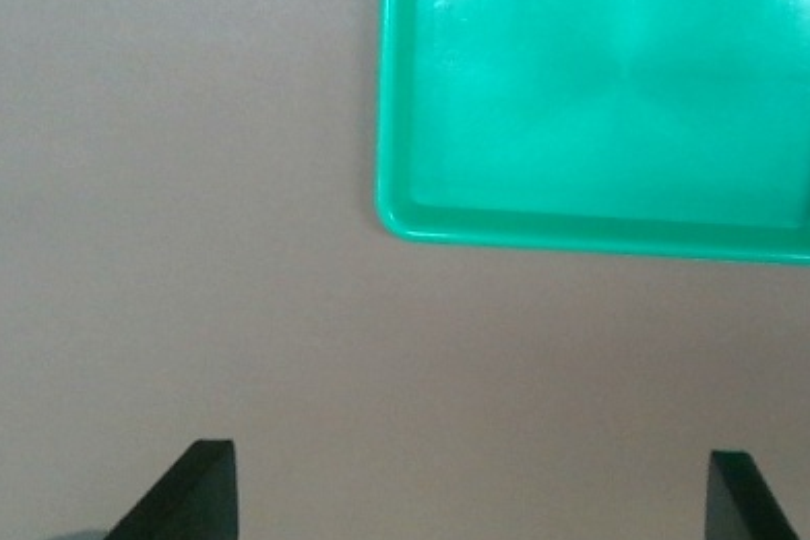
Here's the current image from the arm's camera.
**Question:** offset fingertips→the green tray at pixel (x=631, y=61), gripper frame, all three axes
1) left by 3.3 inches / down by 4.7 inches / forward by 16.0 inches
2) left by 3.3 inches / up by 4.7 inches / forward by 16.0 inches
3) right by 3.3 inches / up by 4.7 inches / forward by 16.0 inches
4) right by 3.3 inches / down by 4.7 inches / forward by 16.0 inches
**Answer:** 3)

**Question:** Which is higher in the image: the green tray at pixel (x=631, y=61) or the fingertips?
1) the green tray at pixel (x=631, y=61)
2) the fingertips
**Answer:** 1)

